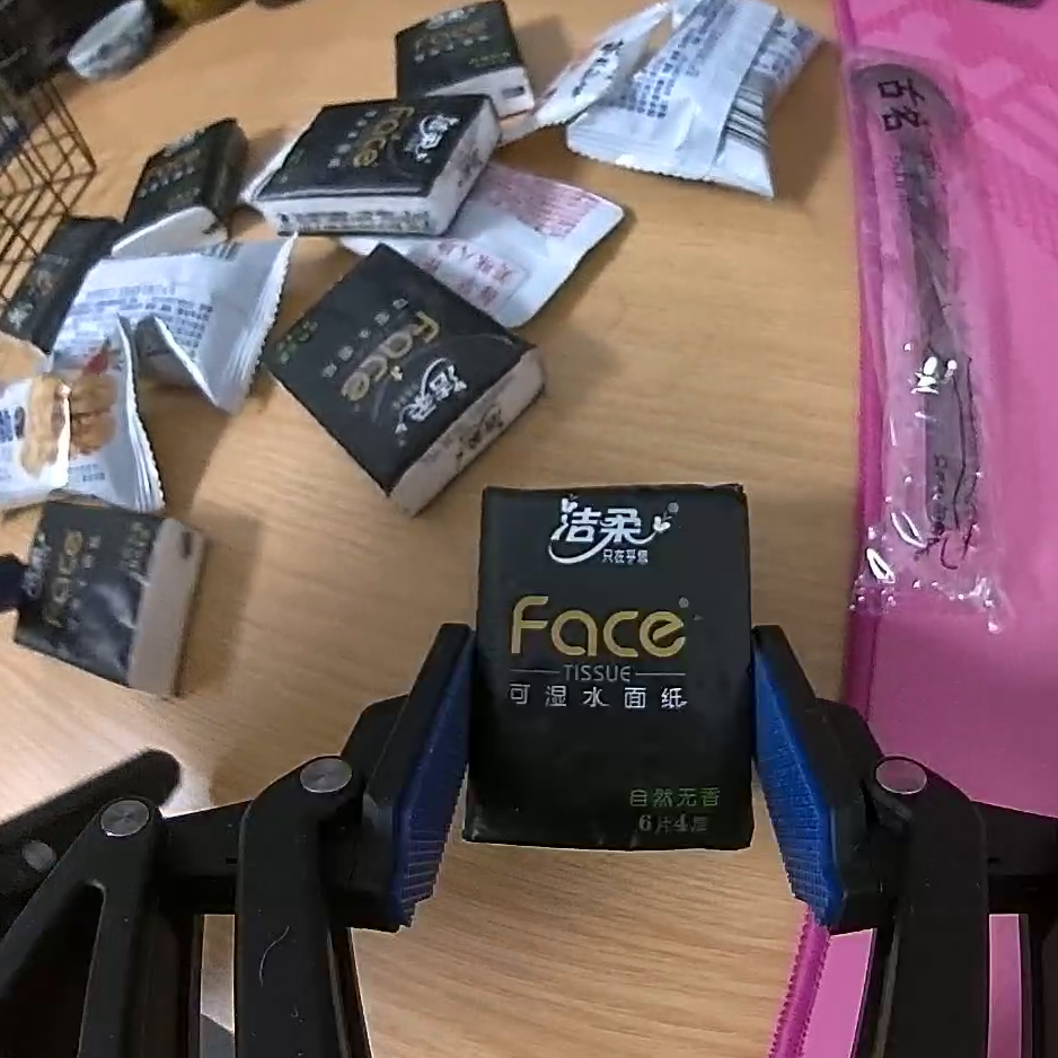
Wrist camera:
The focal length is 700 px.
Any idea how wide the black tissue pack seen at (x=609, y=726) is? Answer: Probably around 4.4 cm.
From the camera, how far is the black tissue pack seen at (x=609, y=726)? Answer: I'd estimate 10.4 cm.
